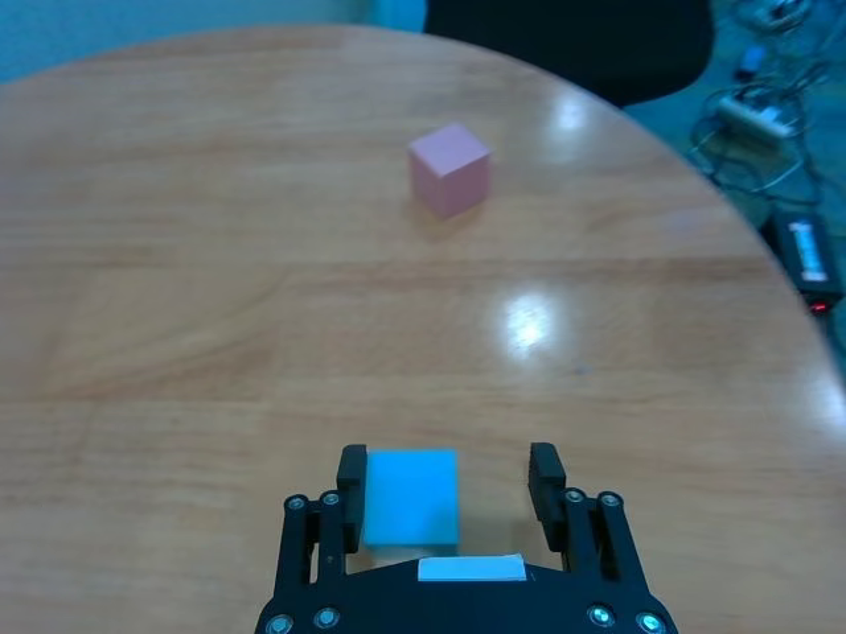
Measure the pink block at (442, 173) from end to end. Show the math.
Real size ≈ 4.5 cm
Opposite edges: (413, 187), (490, 152)
Apparent size = √((490 - 413)² + (187 - 152)²) = 85 px
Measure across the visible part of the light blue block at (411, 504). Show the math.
Real size ≈ 3.0 cm
Opposite edges: (411, 451), (411, 546)
Apparent size = 546 - 451 = 95 px
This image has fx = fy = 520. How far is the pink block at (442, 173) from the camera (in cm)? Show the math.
Depth = focal length · real size / apparent size = 520 · 4.5 / 85 = 27.5 cm
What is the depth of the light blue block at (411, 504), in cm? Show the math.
Depth = focal length · real size / apparent size = 520 · 3.0 / 95 = 16.4 cm
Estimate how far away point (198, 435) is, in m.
0.22
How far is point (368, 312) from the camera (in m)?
0.24
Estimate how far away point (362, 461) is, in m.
0.17
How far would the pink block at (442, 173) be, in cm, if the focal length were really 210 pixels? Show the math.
Depth = focal length · real size / apparent size = 210 · 4.5 / 85 = 11.1 cm
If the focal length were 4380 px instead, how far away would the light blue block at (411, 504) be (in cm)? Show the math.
Depth = focal length · real size / apparent size = 4380 · 3.0 / 95 = 138.3 cm
